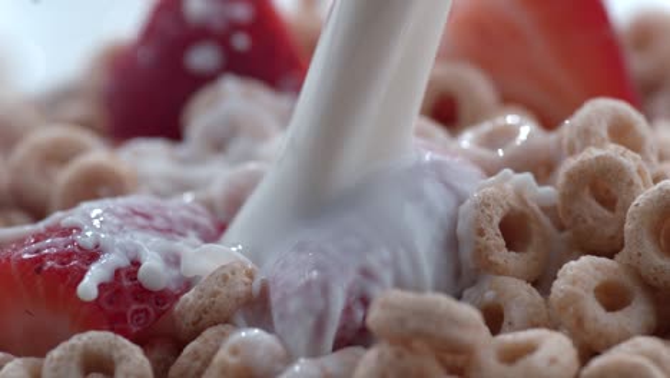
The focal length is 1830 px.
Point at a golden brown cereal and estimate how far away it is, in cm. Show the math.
Pixel: (427, 321)
Edges: (368, 311), (488, 332)
Size in pixels = sqrt((488 - 368)^2 + (332 - 311)^2) = 122 px
Real size: about 1.3 cm
Depth = focal length * real size / size in pixels = 1830 * 1.3 / 122 = 19.5 cm
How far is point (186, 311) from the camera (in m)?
0.224
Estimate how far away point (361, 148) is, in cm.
23.9
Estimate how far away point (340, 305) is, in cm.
22.3
